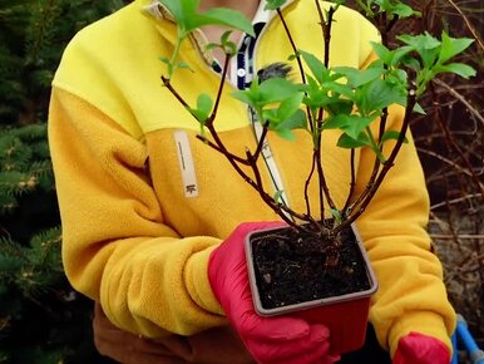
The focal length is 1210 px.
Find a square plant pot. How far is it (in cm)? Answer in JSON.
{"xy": [315, 288], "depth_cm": 107.3}
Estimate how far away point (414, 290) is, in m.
1.313
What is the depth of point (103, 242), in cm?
128.4
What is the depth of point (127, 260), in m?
1.249
